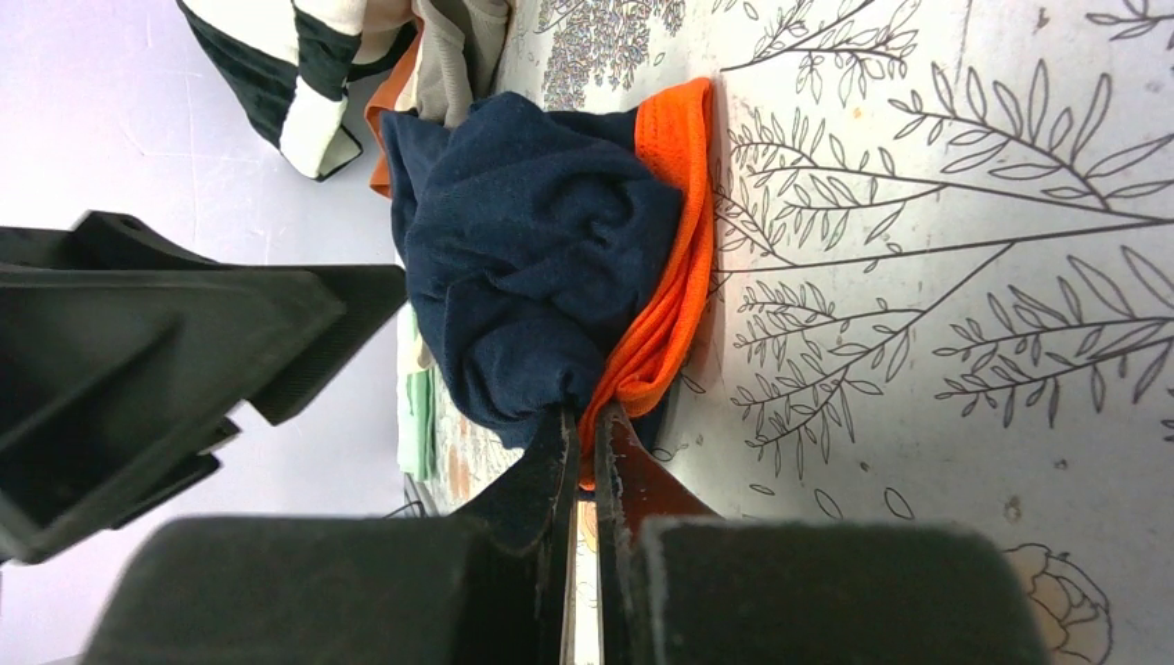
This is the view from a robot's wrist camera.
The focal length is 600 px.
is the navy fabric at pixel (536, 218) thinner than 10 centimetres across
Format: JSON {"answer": true}
